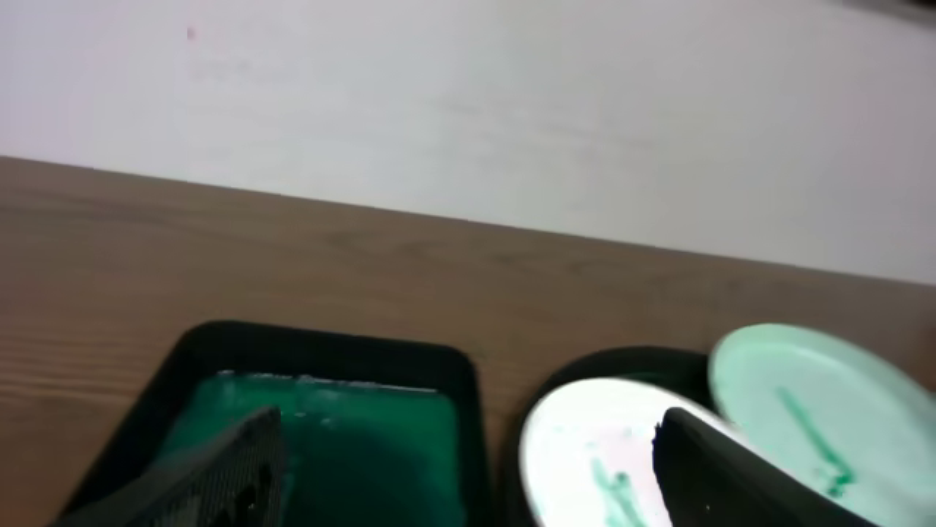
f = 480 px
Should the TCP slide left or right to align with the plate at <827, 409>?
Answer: Right!
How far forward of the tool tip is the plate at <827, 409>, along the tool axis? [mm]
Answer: Roughly 230 millimetres ahead of the tips.
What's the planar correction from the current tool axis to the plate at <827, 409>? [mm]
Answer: Shift 299 millimetres to the right and 210 millimetres down.
